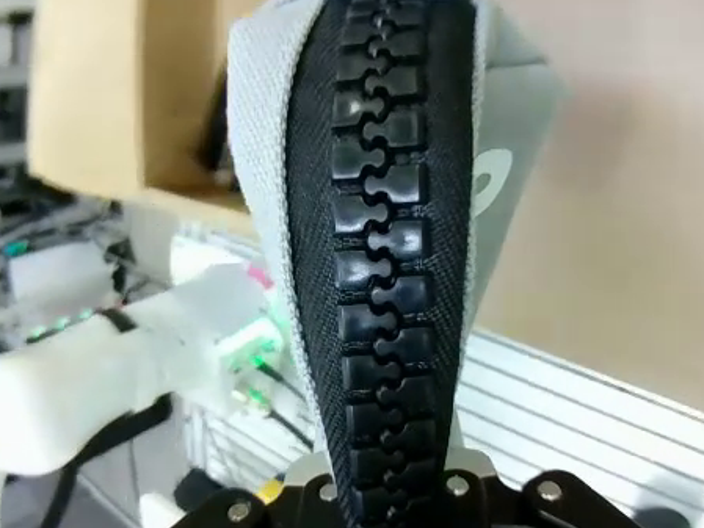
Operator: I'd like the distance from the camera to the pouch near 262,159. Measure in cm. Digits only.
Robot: 8.0
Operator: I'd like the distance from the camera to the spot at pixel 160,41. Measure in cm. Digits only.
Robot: 41.6
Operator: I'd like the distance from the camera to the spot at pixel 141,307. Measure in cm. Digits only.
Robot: 61.1
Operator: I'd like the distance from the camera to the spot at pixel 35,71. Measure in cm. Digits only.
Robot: 49.8
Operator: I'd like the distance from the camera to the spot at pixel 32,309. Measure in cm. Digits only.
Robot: 197.4
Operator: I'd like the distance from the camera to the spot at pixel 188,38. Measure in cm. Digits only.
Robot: 43.9
